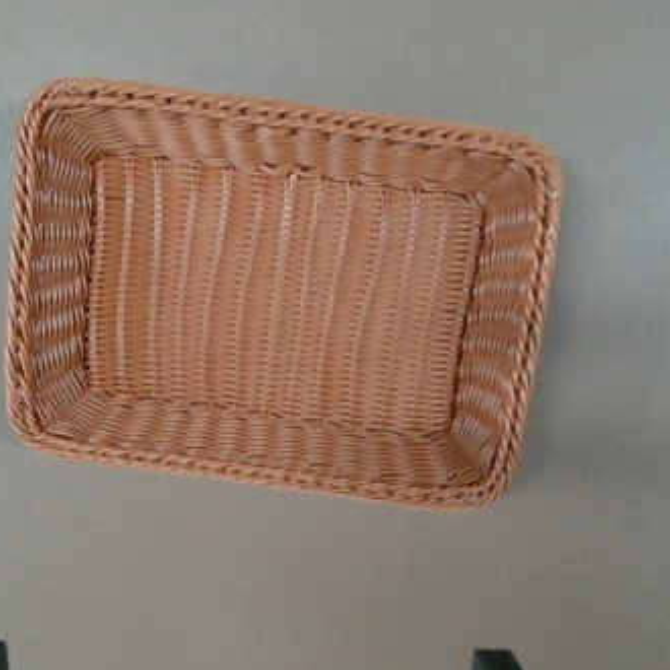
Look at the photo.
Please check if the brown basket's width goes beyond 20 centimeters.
yes
